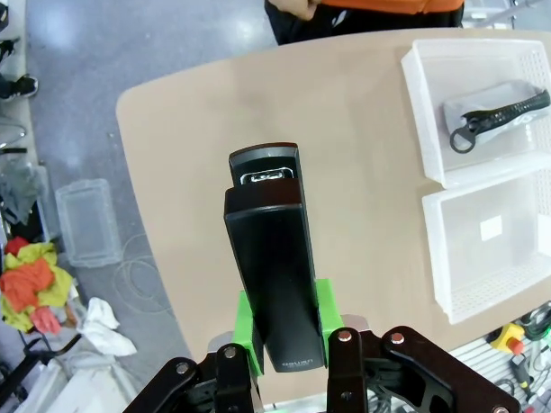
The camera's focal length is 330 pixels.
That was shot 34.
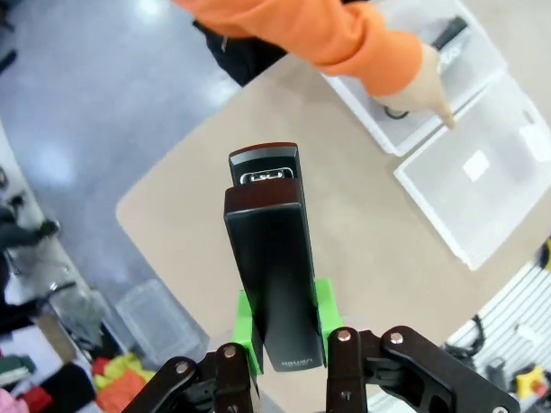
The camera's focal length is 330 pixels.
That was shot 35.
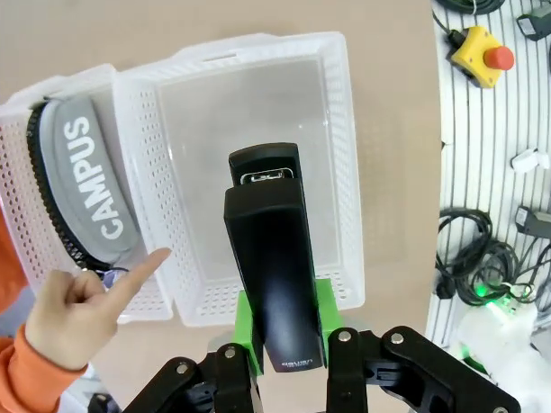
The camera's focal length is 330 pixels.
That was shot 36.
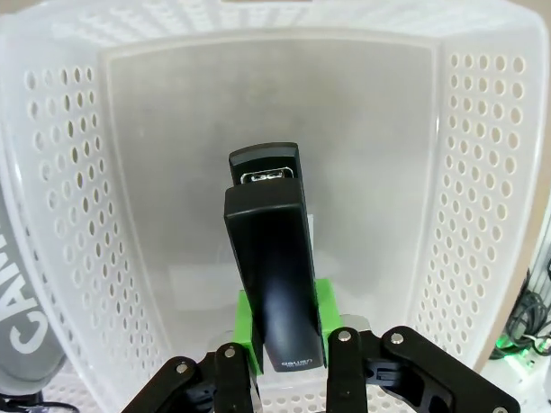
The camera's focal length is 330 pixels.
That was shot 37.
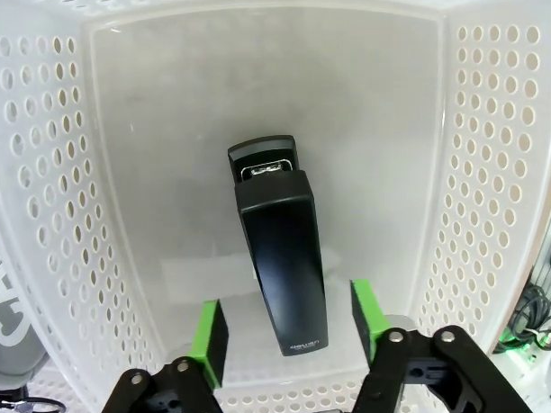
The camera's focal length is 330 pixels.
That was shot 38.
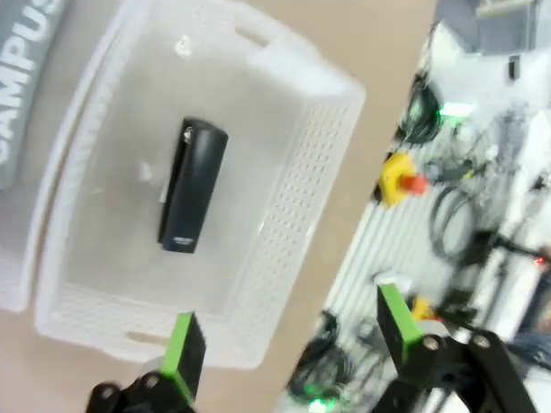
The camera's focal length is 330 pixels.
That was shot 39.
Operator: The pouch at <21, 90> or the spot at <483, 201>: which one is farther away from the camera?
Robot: the spot at <483, 201>
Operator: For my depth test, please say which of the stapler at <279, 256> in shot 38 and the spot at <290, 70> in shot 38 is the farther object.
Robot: the spot at <290, 70> in shot 38
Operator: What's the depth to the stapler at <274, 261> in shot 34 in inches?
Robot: 5in
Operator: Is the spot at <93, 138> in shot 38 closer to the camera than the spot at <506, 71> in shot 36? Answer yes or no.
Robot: yes
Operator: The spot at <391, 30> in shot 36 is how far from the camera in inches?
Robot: 12in
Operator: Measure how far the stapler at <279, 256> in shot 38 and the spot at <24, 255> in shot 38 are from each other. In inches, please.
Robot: 4in
